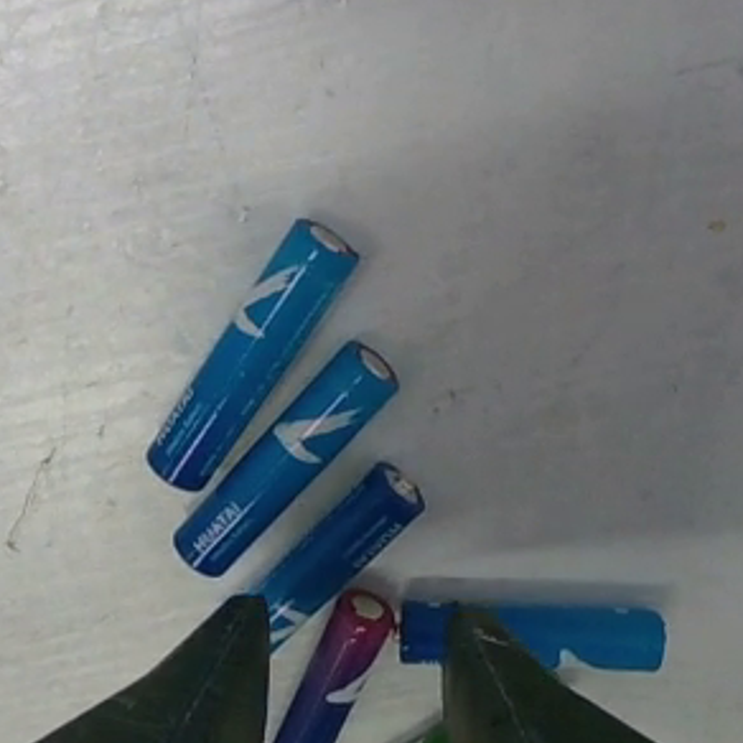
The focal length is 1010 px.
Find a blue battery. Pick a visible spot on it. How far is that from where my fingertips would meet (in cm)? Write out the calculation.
Where the fingertips would meet: pixel (351, 619), depth: about 14.9 cm
Blue battery: pixel (301, 281), depth: about 13.4 cm
Forward = object depth - fingertip depth = 13.4 - 14.9 = -1.5 cm
Right of the fingertips: about -0.6 cm
Down from the fingertips: about -4.7 cm
Straight-line distance = sqrt(forward^2 + right^2 + down^2) = sqrt((-1.5)^2 + (-0.6)^2 + (-4.7)^2) = 5.0 cm
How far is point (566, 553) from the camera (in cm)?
16.4
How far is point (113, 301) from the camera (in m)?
0.144
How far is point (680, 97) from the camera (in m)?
0.129
